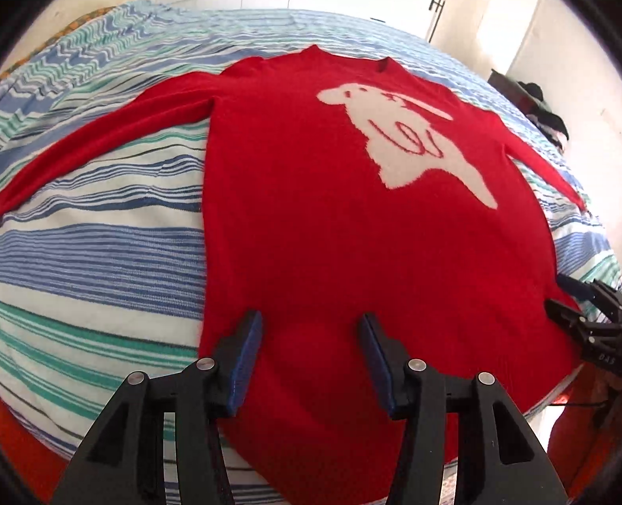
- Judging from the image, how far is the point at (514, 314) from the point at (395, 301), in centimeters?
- 9.5 centimeters.
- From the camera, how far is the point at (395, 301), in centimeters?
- 11.2 centimeters.
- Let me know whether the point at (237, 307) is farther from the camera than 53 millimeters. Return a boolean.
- True
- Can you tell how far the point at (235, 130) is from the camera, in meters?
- 0.164 meters.
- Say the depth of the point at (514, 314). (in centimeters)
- 11.6 centimeters.
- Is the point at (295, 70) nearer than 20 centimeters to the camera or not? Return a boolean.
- False
